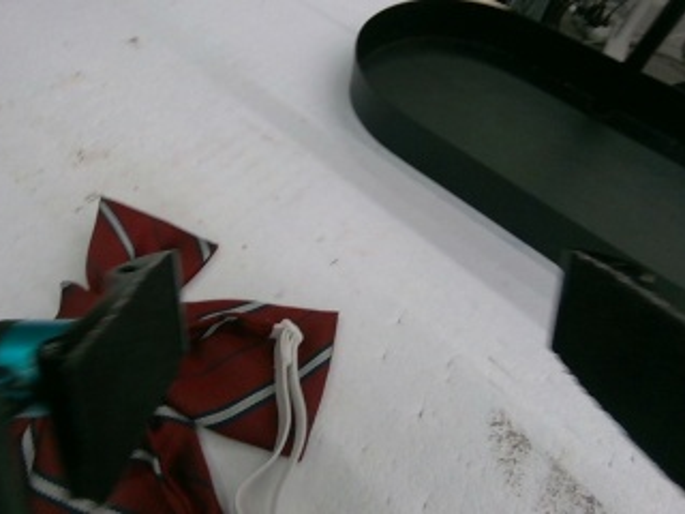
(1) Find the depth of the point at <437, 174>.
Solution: Somewhere near 0.263m.
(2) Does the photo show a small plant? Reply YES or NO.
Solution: NO
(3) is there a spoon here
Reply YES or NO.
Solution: NO
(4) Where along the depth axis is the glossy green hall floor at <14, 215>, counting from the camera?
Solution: This photo doesn't show any glossy green hall floor.
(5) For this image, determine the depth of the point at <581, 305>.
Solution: That's 0.095m.
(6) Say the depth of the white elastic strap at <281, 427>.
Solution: It's 0.174m away.
